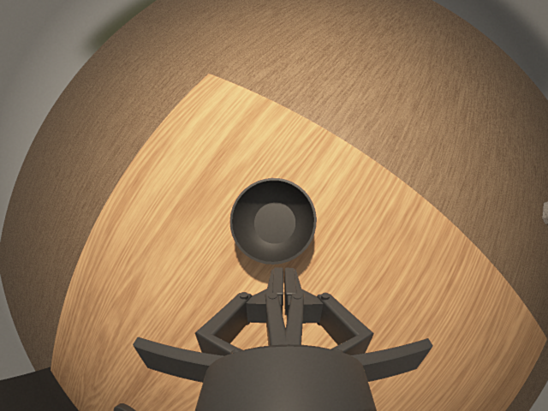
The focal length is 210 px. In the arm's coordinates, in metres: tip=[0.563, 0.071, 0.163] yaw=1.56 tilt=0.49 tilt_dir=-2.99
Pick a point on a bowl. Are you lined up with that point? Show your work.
Bowl: at (273, 221)
Spot straight below the gripper: (290, 265)
Error right in the picture: about -0.022 m
Error up in the picture: about 0.057 m
Picture right, in the arm's axes = (cos(yaw), sin(yaw)) = (cos(1.56), sin(1.56)) = (0.011, 1.000)
Picture up, in the arm's axes = (-sin(yaw), cos(yaw)) = (-1.000, 0.011)
Move = error right * picture right + error up * picture up = -0.022 * (0.011, 1.000) + 0.057 * (-1.000, 0.011) = (-0.057, -0.021) m
Target = tip + move = (0.563, 0.071) + (-0.057, -0.021) = (0.506, 0.050) m
Length of the move = sqrt((-0.057)^2 + (-0.021)^2) = 0.061 m
Lined up (within 0.02 m)? 0.061 >= 0.02, so no
